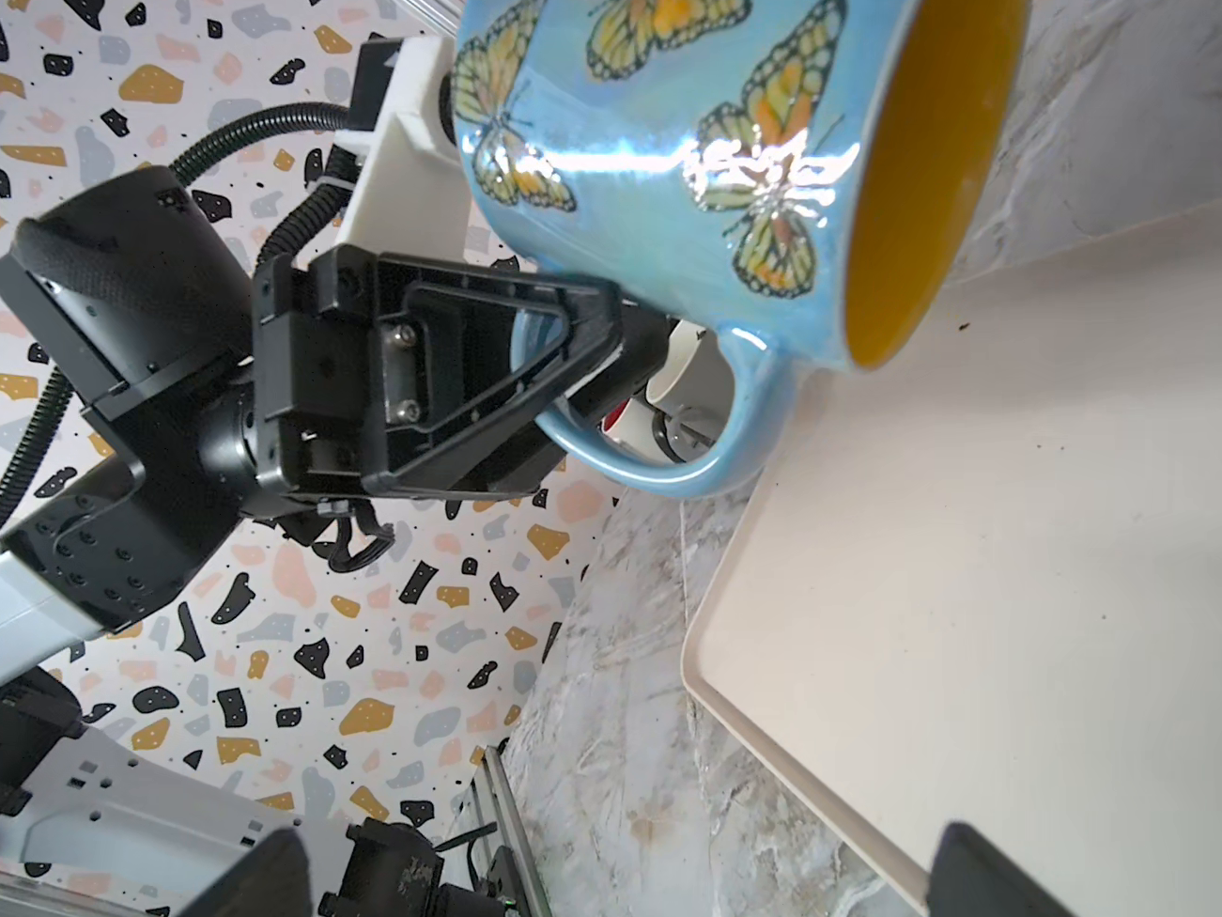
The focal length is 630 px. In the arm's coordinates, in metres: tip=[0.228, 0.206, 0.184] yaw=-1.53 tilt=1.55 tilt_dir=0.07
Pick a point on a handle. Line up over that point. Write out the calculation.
Handle: pixel (670, 478)
Spot straight below the gripper: below the image
Gap right in the image ≈ 0.023 m
Gap up in the image ≈ 0.079 m
Image right, in the arm's axes = (cos(yaw), sin(yaw)) = (cos(-1.53), sin(-1.53)) = (0.041, -0.999)
Image up, in the arm's axes = (-sin(yaw), cos(yaw)) = (0.999, 0.041)
Move = gap right × image right + gap up × image up = 0.023 × (0.041, -0.999) + 0.079 × (0.999, 0.041) = (0.080, -0.020) m
Target = tip + move = (0.228, 0.206) + (0.080, -0.020) = (0.308, 0.186) m
Length of the move = √(0.080² + (-0.020)²) = 0.082 m
Lined up before moving (within 0.02 m)? 0.082 ≥ 0.02, so no
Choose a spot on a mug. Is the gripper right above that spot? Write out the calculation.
Mug: pixel (688, 134)
Spot straight below the gripper: below the image
Gap right in the image ≈ 0.080 m
Gap up in the image ≈ 0.078 m
Image right, in the arm's axes = (cos(yaw), sin(yaw)) = (cos(-1.53), sin(-1.53)) = (0.041, -0.999)
Image up, in the arm's axes = (-sin(yaw), cos(yaw)) = (0.999, 0.041)
Move = gap right × image right + gap up × image up = 0.080 × (0.041, -0.999) + 0.078 × (0.999, 0.041) = (0.081, -0.077) m
Target = tip + move = (0.228, 0.206) + (0.081, -0.077) = (0.309, 0.129) m
Length of the move = √(0.081² + (-0.077)²) = 0.112 m
Lined up (within 0.02 m)? 0.112 ≥ 0.02, so no
